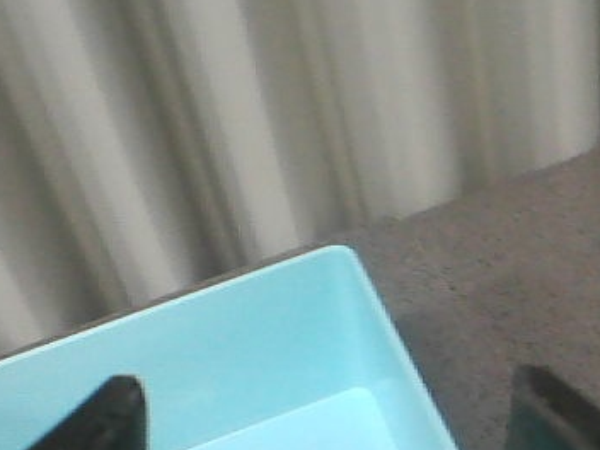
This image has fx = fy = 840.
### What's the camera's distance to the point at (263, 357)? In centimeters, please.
48.5 cm.

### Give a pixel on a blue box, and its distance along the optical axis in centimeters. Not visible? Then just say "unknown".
(268, 351), 48.4 cm

